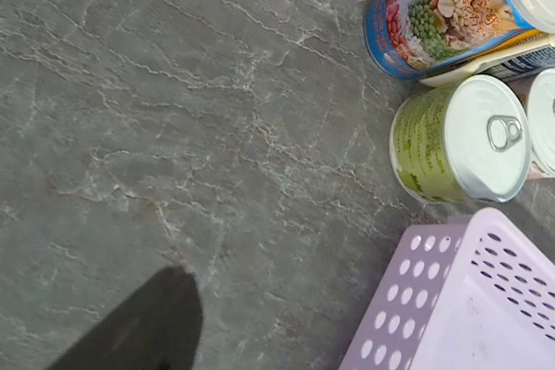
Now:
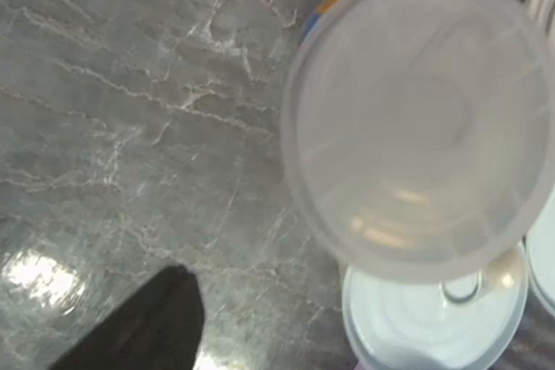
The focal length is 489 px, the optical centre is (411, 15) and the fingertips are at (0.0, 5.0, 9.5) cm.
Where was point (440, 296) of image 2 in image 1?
[488, 144]
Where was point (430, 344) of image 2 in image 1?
[486, 175]
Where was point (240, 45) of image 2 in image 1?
[333, 7]
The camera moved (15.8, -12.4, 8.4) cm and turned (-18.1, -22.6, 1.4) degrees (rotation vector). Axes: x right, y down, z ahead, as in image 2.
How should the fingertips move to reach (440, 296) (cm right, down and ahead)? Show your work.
Same point in image 1: (488, 144)
Lens distortion: small
Without the rotation = (488, 144) rotated by (18.1, 22.6, -1.4) degrees = (707, -13)
Disparity in y = -13 − 296 = -309 px
Pixels from centre = -13 − 15 = -28 px
Depth = (focal length × move down − pixels from centre × move ahead) ÷ disparity = (489 × (-12.4) − (-28) × 8.4) ÷ (-309) = (-6063.6 − (-235.2)) ÷ (-309) = -5828.4 ÷ (-309) = 18.9 cm
Right of the camera ≈ 1.1 cm
Down from the camera ≈ 10.2 cm
Offset = (right, down, depth) − fingertips = (1.1, 10.2, 18.9) − (0.0, 5.0, 9.5) = (1.1, 5.2, 9.4) cm
Would the fingertips close on that exact spot? no
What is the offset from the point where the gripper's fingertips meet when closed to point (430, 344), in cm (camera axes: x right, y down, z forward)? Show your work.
Same point in image 1: (486, 175)
Lens distortion: small
Without the rotation = (486, 175) rotated by (18.1, 22.6, -1.4) degrees = (702, 20)
Disparity in y = 20 − 344 = -324 px
Pixels from centre = 20 − 15 = 5 px
Depth = (focal length × move down − pixels from centre × move ahead) ÷ disparity = (489 × (-12.4) − 5 × 8.4) ÷ (-324) = (-6063.6 − 42) ÷ (-324) = -6105.6 ÷ (-324) = 18.8 cm
Right of the camera ≈ 0.7 cm
Down from the camera ≈ 11.9 cm
Offset = (right, down, depth) − fingertips = (0.7, 11.9, 18.8) − (0.0, 5.0, 9.5) = (0.7, 6.9, 9.3) cm
Would the fingertips close on that exact spot? no
